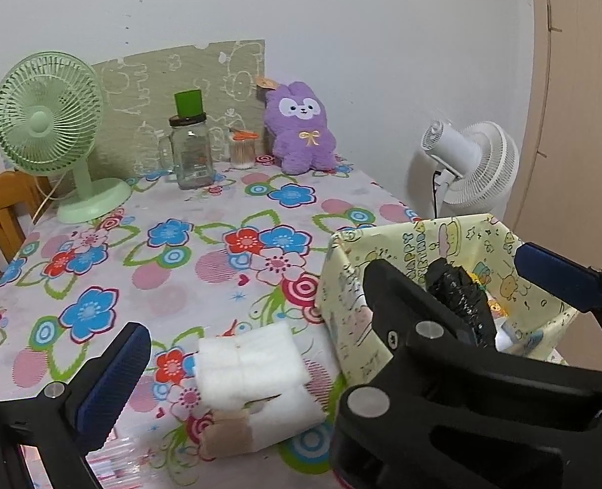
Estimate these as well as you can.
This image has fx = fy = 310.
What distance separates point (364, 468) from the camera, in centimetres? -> 4.6
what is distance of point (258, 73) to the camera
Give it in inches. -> 24.2
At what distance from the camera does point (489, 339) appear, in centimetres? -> 21.4
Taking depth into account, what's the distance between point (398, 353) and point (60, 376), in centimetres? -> 32.4
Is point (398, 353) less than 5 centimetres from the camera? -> Nope.
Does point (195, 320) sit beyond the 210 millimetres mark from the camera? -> Yep.
